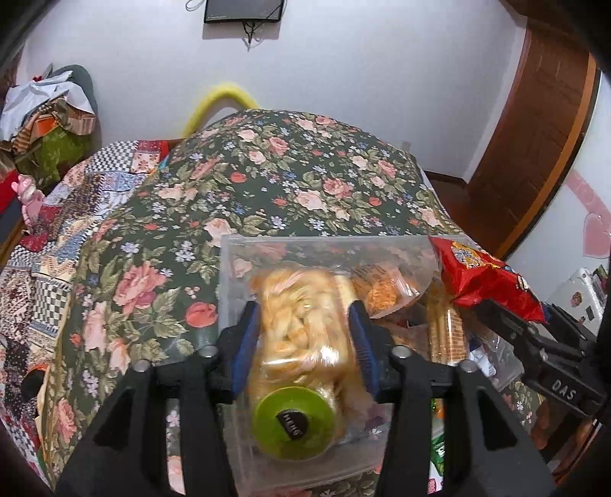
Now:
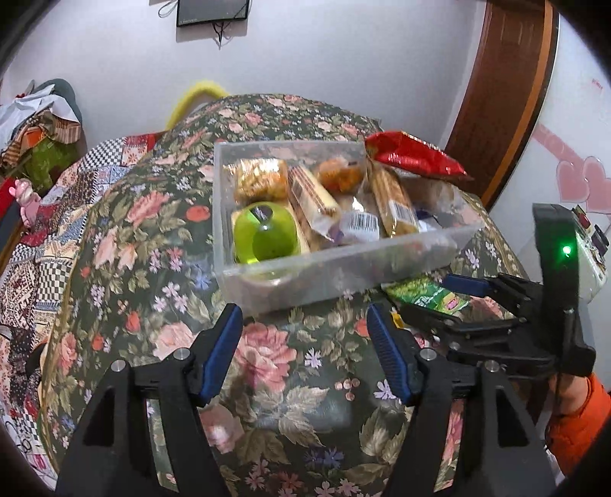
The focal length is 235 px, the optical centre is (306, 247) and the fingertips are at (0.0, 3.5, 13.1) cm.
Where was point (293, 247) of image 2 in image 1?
[326, 443]
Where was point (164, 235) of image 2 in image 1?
[160, 343]
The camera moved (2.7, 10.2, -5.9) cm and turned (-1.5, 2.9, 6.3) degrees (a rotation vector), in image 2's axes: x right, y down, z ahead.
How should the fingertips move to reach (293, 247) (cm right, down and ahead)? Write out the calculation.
Same point in image 1: (326, 443)
Lens distortion: too large to triangulate
Depth by eye ~ 16.1 cm
Right of the camera = (x - centre x) * depth / focal length = (293 - 306) * 16.1 / 235 = -0.9 cm
Down from the camera = (y - centre y) * depth / focal length = (247 - 247) * 16.1 / 235 = 0.0 cm
Offset = (right, down, depth) - fingertips = (-0.9, 0.0, 16.1) - (0.0, 3.5, 13.1) = (-0.9, -3.5, 3.0) cm
Would closing now pinch that exact spot? no
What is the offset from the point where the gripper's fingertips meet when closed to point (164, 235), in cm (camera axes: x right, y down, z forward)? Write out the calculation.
Same point in image 1: (160, 343)
Lens distortion: too large to triangulate
Depth by eye ~ 21.2 cm
Right of the camera ~ -14.7 cm
Down from the camera ~ -1.2 cm
Offset = (right, down, depth) - fingertips = (-14.7, -1.2, 21.2) - (0.0, 3.5, 13.1) = (-14.7, -4.7, 8.1) cm
Would closing now pinch that exact spot? no
